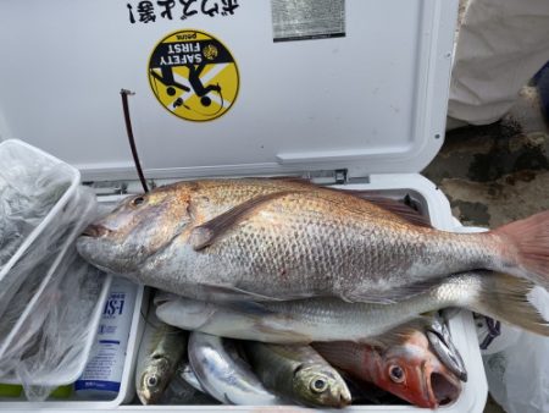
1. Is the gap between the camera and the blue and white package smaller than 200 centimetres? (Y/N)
Y
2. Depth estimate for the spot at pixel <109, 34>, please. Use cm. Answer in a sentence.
The depth is 104.2 centimetres.
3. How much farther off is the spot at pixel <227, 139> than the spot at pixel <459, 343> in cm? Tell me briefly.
16.6 centimetres, approximately.
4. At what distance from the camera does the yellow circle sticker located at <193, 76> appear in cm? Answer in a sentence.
The camera is 106.2 centimetres from the yellow circle sticker located at <193, 76>.
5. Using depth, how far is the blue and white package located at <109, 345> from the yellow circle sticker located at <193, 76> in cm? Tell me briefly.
Best guess: 36.1 centimetres.
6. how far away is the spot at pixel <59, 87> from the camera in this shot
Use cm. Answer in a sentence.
It's about 109.2 centimetres away.
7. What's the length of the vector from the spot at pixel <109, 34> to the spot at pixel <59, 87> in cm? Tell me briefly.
Looks like 11.0 centimetres.
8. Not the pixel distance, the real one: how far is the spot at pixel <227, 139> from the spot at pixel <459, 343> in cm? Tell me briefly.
Roughly 41.7 centimetres.
